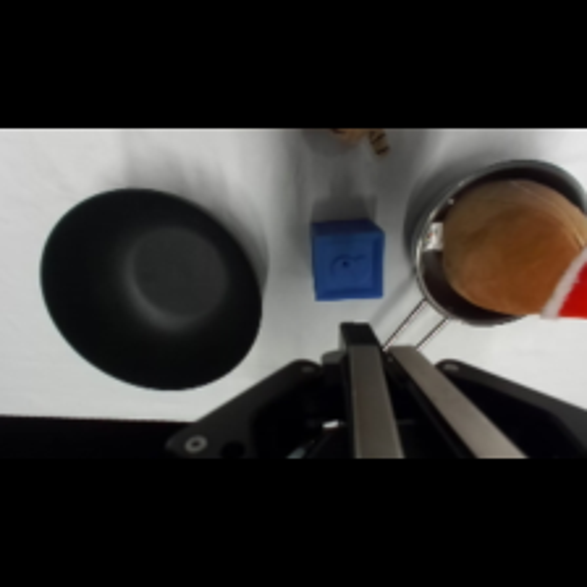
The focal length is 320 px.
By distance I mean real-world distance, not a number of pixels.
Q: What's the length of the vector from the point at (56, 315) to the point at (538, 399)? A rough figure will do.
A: 32 cm.
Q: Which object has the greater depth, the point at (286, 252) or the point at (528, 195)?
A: The point at (286, 252).
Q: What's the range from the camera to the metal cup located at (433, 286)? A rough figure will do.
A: 28 cm.
